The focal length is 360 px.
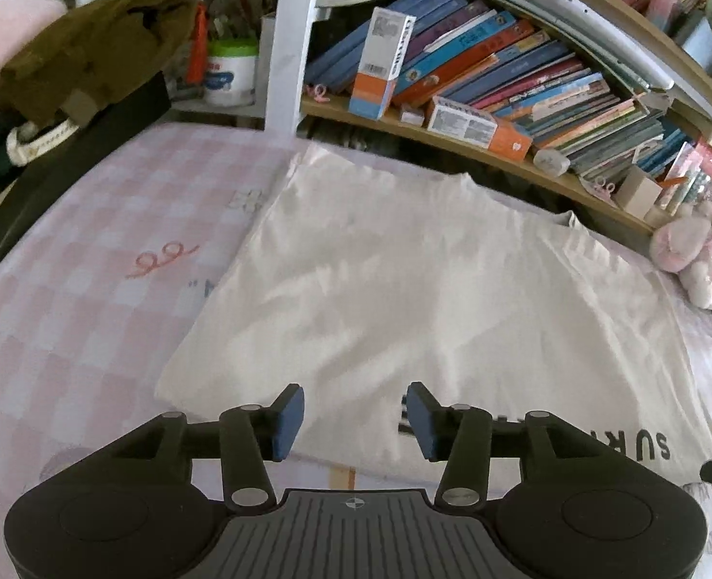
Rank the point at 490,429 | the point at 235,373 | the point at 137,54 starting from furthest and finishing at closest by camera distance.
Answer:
the point at 137,54 > the point at 235,373 > the point at 490,429

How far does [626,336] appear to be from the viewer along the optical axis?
29.5 cm

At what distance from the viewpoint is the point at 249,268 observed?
0.840ft

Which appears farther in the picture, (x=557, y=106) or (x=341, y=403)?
(x=557, y=106)

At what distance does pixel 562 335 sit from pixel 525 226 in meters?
0.161

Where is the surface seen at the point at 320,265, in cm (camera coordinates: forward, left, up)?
(27.3, 2.7, 1.8)

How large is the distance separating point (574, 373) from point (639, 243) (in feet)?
1.358

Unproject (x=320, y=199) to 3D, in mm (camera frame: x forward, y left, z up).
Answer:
(334, 34, 85)

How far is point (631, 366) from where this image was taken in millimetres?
264

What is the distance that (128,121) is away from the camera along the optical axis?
1.166 ft

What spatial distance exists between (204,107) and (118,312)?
15.42 inches

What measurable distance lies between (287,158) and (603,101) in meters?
0.478

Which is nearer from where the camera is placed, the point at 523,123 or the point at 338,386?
the point at 338,386

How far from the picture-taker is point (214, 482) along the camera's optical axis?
150mm

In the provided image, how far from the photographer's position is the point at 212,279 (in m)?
0.242

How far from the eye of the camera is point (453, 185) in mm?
417

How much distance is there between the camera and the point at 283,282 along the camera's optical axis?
253mm

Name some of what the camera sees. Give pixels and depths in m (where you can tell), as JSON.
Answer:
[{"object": "white T-shirt", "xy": [404, 281], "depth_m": 0.280}, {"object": "olive bag", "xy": [86, 54]}, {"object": "pink checked bedsheet", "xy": [91, 271], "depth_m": 0.222}]
